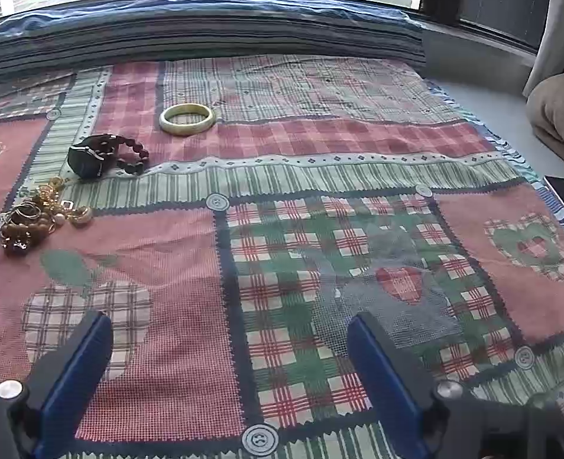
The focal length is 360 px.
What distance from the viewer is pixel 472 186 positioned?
1.474 ft

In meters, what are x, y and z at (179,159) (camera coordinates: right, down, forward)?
(-0.120, -0.083, 0.412)

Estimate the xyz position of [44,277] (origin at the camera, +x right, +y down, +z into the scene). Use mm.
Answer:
(-210, 45, 273)

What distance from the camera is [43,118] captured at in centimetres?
46.4

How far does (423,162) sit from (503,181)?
0.138 metres

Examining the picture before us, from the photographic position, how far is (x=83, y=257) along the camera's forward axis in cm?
29.7

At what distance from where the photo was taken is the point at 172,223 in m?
0.342

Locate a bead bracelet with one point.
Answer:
[107,156]

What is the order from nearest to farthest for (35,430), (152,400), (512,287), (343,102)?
(35,430) < (152,400) < (512,287) < (343,102)

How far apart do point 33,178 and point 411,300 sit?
440 millimetres

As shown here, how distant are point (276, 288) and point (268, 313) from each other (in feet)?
0.076

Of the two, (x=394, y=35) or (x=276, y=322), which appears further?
(x=394, y=35)

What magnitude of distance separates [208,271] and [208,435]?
0.139m

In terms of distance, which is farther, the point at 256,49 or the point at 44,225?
the point at 256,49

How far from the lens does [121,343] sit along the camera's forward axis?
0.810ft

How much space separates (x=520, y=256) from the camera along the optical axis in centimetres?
36.5

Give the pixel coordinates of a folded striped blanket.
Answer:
[175, 36]

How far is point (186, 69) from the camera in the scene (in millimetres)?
600

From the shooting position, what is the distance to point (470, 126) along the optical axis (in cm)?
56.2

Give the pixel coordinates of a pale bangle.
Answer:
(187, 118)
